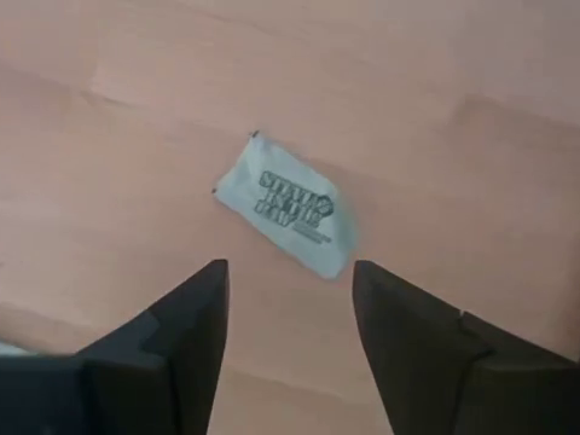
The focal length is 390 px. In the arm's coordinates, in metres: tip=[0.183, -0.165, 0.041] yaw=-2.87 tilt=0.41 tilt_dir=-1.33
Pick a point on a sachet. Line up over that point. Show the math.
Sachet: pixel (289, 208)
Where the gripper would land: (276, 271)
Error right in the image ≈ 0.005 m
Error up in the image ≈ 0.027 m
Image right, in the arm's axes = (cos(yaw), sin(yaw)) = (cos(-2.87), sin(-2.87)) = (-0.963, -0.268)
Image up, in the arm's axes = (-sin(yaw), cos(yaw)) = (0.268, -0.963)
Move = error right × image right + error up × image up = 0.005 × (-0.963, -0.268) + 0.027 × (0.268, -0.963) = (0.002, -0.027) m
Target = tip + move = (0.183, -0.165) + (0.002, -0.027) = (0.185, -0.192) m
Length of the move = √(0.002² + (-0.027)²) = 0.027 m
Lined up already (within 0.02 m)? 0.027 ≥ 0.02, so no
